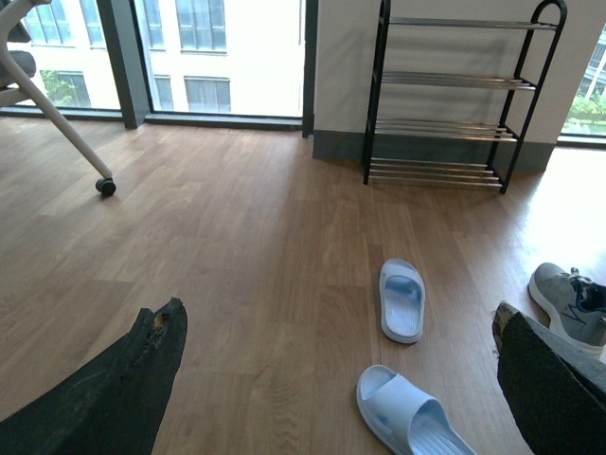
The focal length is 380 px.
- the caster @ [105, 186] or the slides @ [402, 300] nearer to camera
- Depth-wise, of the caster @ [105, 186] and the slides @ [402, 300], the nearer is the slides.
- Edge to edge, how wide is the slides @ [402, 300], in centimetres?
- From the image, the width of the slides @ [402, 300] is estimated at 9.2 centimetres.
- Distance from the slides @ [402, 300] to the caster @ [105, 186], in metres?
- As the crow flies, the caster @ [105, 186] to the slides @ [402, 300] is 1.001 metres.
